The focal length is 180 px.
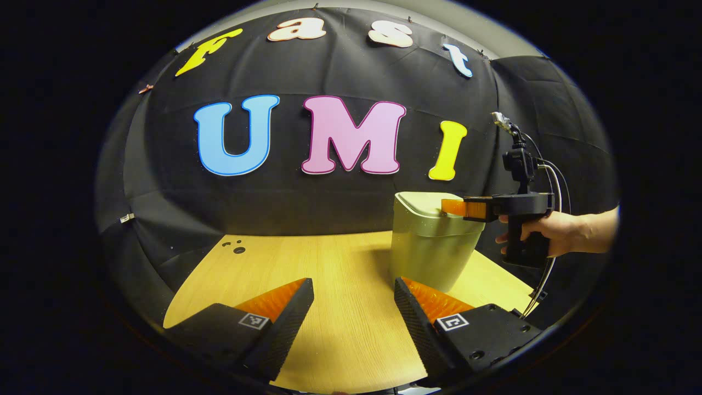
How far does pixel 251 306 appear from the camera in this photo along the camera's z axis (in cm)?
8.4

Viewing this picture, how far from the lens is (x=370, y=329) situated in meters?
0.299

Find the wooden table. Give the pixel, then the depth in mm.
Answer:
(329,274), 505 mm

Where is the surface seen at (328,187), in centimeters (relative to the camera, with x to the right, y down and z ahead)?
(-8.1, -6.2, 61.1)

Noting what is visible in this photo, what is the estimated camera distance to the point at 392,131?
557mm

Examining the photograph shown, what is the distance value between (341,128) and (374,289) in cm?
56.1

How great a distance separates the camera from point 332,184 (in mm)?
608

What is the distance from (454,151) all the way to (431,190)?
0.224 m

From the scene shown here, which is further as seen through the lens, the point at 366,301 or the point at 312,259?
the point at 312,259

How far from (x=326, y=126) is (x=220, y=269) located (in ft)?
2.178

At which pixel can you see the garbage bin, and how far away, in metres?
(433,247), 0.326 metres

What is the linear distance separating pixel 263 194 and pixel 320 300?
0.440 metres

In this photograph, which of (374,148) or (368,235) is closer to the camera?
(374,148)

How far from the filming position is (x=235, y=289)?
14.86 inches

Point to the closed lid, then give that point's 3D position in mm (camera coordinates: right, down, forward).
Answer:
[425, 200], at (174, -6, 387)

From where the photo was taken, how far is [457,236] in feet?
1.036

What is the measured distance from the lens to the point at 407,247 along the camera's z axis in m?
0.368

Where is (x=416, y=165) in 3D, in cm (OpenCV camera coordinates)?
(25.2, -16.1, 63.2)

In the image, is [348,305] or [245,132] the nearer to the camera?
[348,305]

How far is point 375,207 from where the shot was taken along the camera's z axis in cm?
68.8
